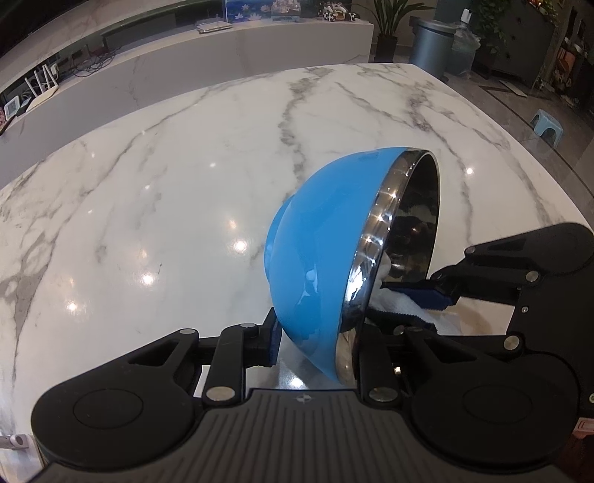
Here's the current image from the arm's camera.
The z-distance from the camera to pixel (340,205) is 9.3 centimeters.
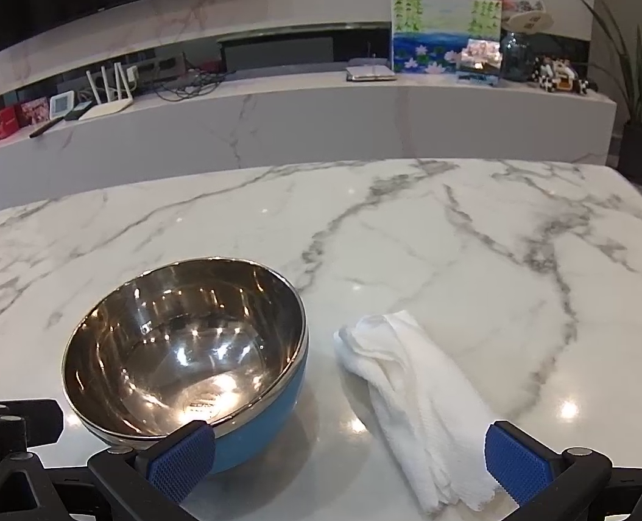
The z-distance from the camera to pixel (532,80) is 139.5 centimeters.
